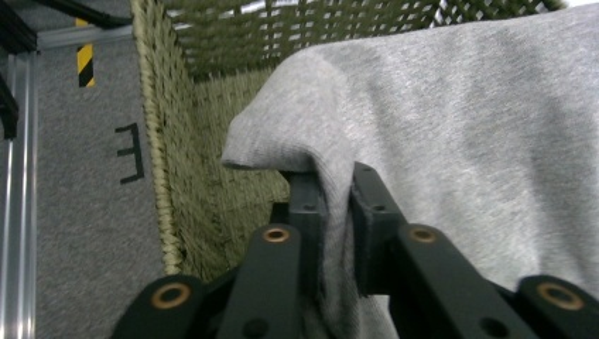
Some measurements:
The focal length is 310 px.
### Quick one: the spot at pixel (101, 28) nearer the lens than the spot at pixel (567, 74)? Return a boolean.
false

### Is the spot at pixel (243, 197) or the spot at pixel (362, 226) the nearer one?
the spot at pixel (362, 226)

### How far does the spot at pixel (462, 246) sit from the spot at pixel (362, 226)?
~66 millimetres

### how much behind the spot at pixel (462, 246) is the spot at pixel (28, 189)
~766 millimetres

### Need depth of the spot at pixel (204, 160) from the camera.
~249 millimetres

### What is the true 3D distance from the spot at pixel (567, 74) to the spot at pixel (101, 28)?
~1365 millimetres

